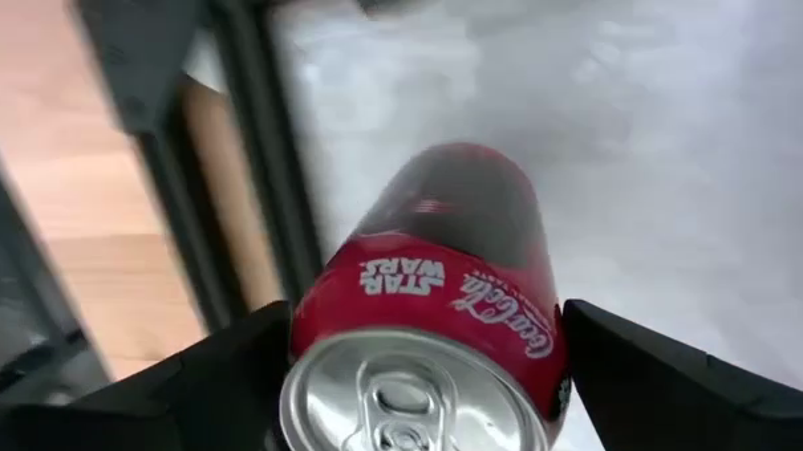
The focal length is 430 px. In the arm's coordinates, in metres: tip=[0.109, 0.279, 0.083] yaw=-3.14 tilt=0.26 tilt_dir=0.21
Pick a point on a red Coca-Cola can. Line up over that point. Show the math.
Red Coca-Cola can: at (438, 299)
Where the gripper would land: (421, 317)
Error right in the picture: about 0.007 m
Error up in the picture: about 0.021 m
Picture right, in the arm's axes = (cos(yaw), sin(yaw)) = (cos(-3.14), sin(-3.14)) = (-1.000, -0.002)
Picture up, in the arm's axes = (-sin(yaw), cos(yaw)) = (0.002, -1.000)
Move = error right * picture right + error up * picture up = 0.007 * (-1.000, -0.002) + 0.021 * (0.002, -1.000) = (-0.007, -0.021) m
New position = tip + move = (0.109, 0.279) + (-0.007, -0.021) = (0.102, 0.258) m
Length of the move = sqrt((-0.007)^2 + (-0.021)^2) = 0.022 m
Lined up before moving (within 0.02 m)? 0.022 >= 0.02, so no
